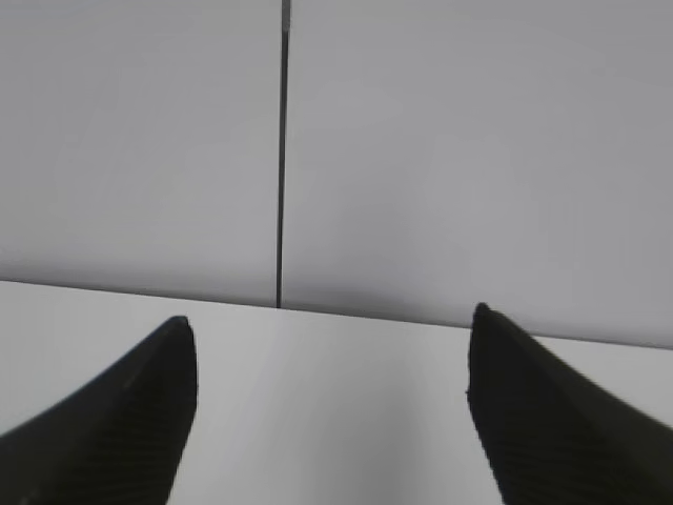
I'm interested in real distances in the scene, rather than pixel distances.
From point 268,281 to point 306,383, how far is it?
0.087 meters

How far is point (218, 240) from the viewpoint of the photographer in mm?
385

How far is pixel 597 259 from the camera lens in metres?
0.373

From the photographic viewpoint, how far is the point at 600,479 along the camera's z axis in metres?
0.066

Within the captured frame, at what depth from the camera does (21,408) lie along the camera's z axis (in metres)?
0.355

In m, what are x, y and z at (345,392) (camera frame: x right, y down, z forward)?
(0.005, 0.119, 0.385)

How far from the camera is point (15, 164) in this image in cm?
34.1

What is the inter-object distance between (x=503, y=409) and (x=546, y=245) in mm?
290

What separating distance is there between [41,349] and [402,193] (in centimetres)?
28.9

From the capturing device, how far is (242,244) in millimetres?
387

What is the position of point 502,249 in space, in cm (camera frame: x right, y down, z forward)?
(11.7, 1.2, 37.2)

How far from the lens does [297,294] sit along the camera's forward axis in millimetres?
433

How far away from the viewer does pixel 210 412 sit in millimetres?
365

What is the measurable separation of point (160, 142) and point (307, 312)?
185 mm

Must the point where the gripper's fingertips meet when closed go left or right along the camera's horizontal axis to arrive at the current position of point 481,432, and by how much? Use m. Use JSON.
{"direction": "right", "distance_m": 0.032}

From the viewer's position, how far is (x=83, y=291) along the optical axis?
422 millimetres

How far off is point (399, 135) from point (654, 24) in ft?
0.436

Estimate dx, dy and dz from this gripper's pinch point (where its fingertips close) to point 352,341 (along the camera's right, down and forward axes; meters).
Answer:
(0.012, 0.061, 0.293)

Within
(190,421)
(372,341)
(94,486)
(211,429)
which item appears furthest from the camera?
(372,341)

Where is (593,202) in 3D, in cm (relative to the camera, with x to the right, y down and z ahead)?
(16.1, -2.0, 32.9)

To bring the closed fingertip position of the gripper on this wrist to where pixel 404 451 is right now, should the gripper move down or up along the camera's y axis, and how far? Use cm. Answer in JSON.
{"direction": "down", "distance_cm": 12.6}

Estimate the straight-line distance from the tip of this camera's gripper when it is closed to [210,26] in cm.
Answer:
19.4

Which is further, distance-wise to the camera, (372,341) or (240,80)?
(372,341)

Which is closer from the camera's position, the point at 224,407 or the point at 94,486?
the point at 94,486

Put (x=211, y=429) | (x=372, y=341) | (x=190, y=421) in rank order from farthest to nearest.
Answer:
(x=372, y=341)
(x=211, y=429)
(x=190, y=421)

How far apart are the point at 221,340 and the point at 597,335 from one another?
32.2cm

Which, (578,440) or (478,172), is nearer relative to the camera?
(578,440)
